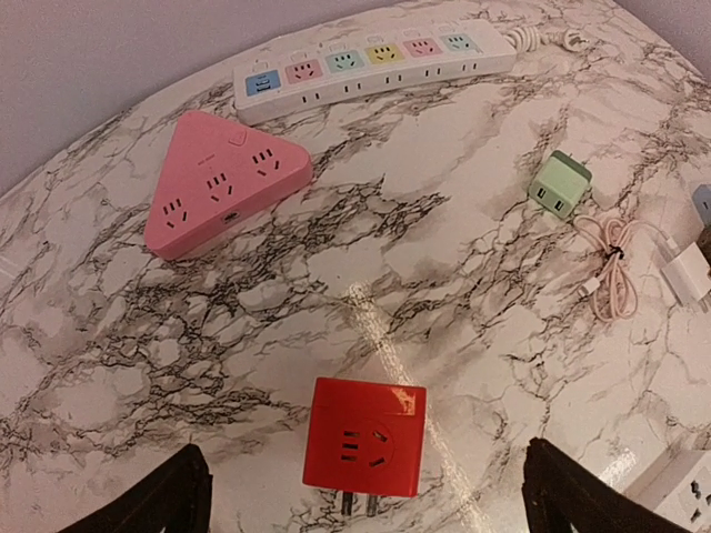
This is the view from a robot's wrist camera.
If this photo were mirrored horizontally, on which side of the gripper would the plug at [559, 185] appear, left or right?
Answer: Left
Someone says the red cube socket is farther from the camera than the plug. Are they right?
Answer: No
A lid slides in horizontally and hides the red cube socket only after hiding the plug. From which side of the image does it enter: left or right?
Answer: Right
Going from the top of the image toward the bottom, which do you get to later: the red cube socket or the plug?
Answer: The red cube socket
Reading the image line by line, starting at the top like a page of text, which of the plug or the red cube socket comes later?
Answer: The red cube socket
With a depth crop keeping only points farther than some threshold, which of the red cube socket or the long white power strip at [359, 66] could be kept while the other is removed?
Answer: The long white power strip
